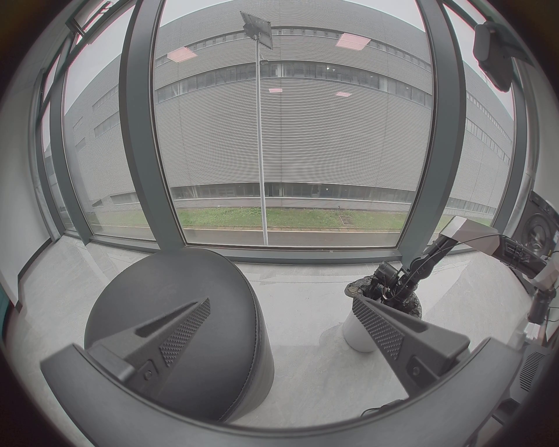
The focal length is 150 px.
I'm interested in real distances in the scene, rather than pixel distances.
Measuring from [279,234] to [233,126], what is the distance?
55.1cm

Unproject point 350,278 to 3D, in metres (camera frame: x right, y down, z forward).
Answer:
(0.361, 0.278, 0.717)

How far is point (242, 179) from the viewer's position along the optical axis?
639 mm

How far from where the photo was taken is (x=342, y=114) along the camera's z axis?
486mm

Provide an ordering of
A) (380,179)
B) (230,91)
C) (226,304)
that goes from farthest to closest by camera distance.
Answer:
1. (380,179)
2. (230,91)
3. (226,304)

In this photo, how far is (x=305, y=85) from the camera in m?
0.435

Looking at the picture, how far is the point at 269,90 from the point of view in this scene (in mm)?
448

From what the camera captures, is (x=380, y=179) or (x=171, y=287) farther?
(x=380, y=179)

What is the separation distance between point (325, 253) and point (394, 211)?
452 mm

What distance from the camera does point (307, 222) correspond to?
2.452ft

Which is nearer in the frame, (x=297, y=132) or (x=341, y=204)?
(x=297, y=132)

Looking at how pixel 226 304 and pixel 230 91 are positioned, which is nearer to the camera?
pixel 226 304

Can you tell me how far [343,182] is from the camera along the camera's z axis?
0.636 meters

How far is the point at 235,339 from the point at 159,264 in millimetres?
181

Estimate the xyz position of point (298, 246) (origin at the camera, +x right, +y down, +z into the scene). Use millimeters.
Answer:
(102, 125, 827)

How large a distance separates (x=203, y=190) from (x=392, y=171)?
903mm

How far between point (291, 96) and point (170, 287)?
0.664 metres

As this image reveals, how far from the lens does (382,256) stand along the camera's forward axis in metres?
0.780

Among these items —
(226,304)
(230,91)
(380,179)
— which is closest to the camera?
(226,304)

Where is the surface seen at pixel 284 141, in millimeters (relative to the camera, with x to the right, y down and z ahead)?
(15, -327, 553)

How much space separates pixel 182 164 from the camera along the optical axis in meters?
0.595

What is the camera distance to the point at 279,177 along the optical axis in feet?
2.079

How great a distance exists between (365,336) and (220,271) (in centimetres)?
47.0
